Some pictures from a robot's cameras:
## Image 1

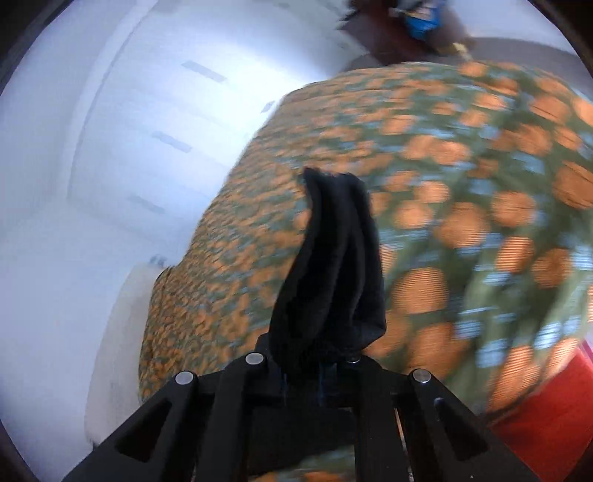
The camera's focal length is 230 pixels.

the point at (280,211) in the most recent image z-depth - 0.6m
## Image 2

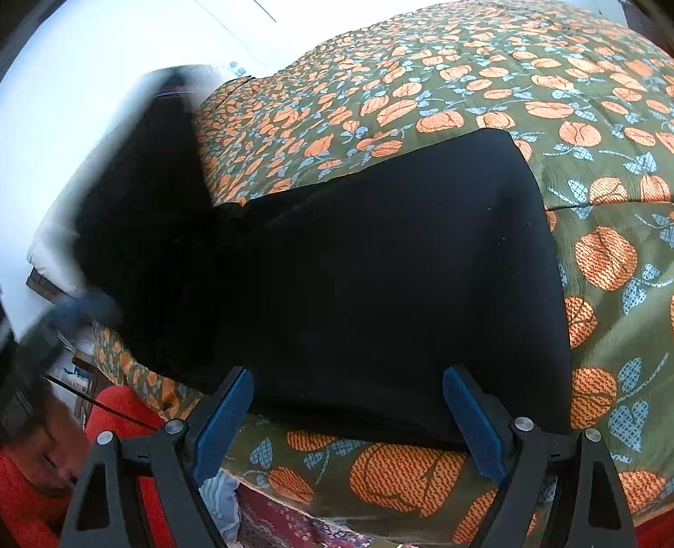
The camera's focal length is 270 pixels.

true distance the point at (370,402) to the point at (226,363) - 0.1m
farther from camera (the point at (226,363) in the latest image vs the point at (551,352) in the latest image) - the point at (226,363) in the latest image
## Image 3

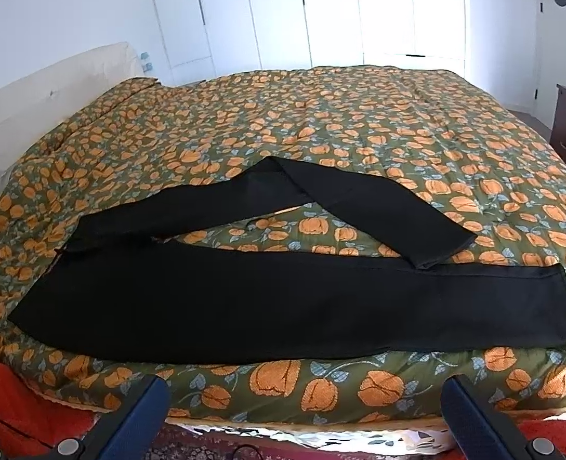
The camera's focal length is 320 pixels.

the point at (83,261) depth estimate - 0.5m
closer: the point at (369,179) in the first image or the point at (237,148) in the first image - the point at (369,179) in the first image
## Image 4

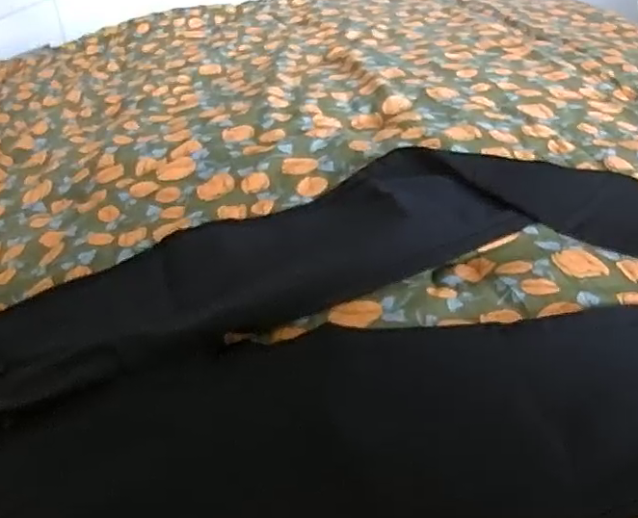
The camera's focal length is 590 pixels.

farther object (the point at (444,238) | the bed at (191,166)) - the bed at (191,166)
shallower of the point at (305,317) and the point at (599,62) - the point at (305,317)
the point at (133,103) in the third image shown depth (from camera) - 1.3m
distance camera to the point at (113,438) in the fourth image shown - 0.4m
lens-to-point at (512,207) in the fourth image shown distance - 0.5m
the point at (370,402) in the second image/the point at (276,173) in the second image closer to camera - the point at (370,402) in the second image
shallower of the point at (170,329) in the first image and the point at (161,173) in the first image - the point at (170,329) in the first image
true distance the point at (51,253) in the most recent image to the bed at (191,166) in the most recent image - 0.2m
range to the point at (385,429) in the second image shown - 0.1m
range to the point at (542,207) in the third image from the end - 0.1m
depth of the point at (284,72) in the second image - 1.1m
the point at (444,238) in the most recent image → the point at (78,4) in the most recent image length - 1.9m
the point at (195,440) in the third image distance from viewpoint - 0.6m
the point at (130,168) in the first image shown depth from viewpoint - 1.6m
